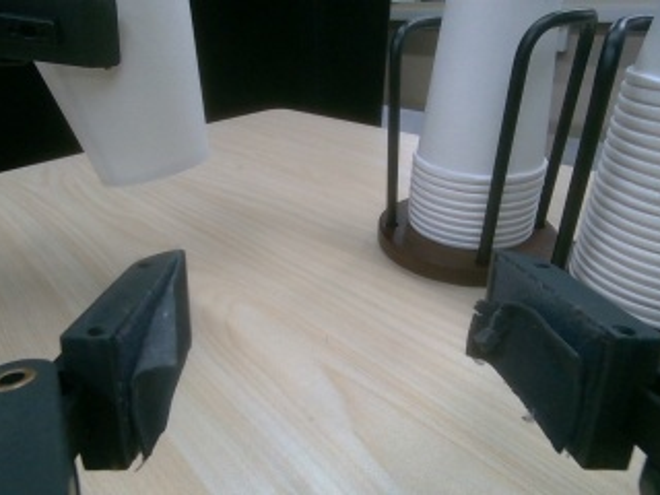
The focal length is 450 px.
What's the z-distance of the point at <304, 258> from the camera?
about 28.1 centimeters
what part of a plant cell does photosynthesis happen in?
the chloroplast
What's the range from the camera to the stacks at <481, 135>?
about 23.5 centimeters
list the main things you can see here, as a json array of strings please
["gripper fingers", "white cups", "cup holder", "table"]
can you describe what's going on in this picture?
a pair of dark gripper fingers is open over a light wood-grain table. on the right there are stacks of white cups, with at least one in a holder with black rods and a brown base. at the upper left, another dark gripper part seems to be holding a white cup upside down or tilted above the table.
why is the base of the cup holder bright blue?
it isn't, it's dark brown
